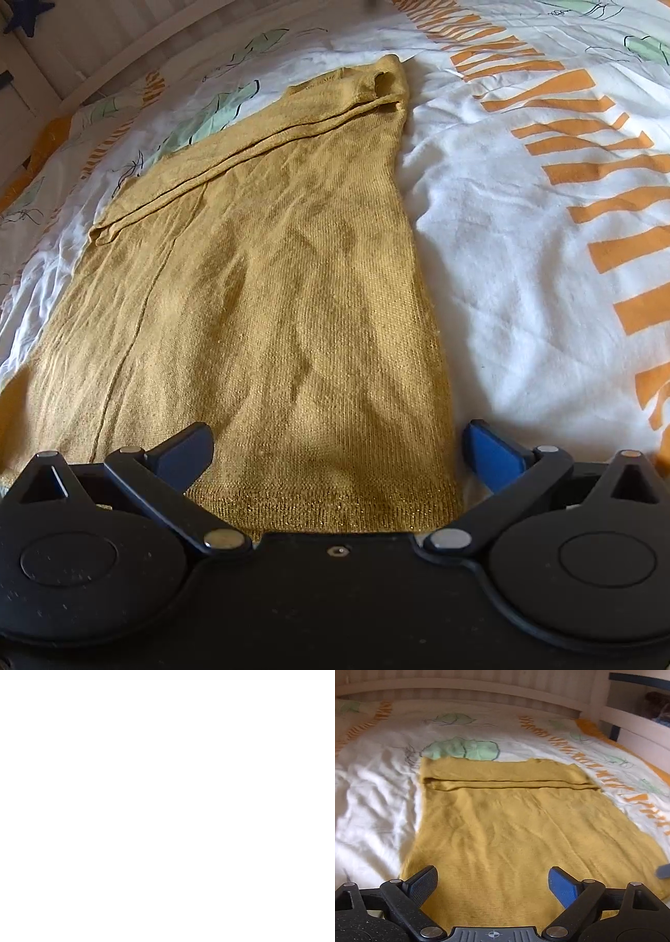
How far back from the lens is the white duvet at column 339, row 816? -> About 248 millimeters.
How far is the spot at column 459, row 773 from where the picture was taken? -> Estimated at 422 millimeters.
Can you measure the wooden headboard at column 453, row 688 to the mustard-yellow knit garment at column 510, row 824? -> Looks like 1147 millimeters.
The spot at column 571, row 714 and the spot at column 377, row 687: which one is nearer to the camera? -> the spot at column 377, row 687
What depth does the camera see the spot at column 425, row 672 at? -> It's about 1052 millimeters away.
